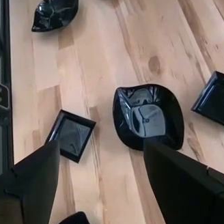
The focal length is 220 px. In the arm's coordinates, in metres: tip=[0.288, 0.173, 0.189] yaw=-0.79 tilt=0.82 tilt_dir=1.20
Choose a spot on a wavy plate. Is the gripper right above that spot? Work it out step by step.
Wavy plate: pixel (148, 117)
Going straight down, the gripper lands at: (155, 177)
Offset right in the image ≈ 0.002 m
Offset up in the image ≈ 0.074 m
Image right, in the arm's axes = (cos(yaw), sin(yaw)) = (cos(-0.79), sin(-0.79)) = (0.704, -0.710)
Image up, in the arm's axes = (-sin(yaw), cos(yaw)) = (0.710, 0.704)
Move = offset right * image right + offset up * image up = 0.002 * (0.704, -0.710) + 0.074 * (0.710, 0.704) = (0.054, 0.051) m
Target = tip + move = (0.288, 0.173) + (0.054, 0.051) = (0.342, 0.224) m
Length of the move = sqrt(0.054^2 + 0.051^2) = 0.074 m
Lined up (within 0.02 m)? 0.074 >= 0.02, so no
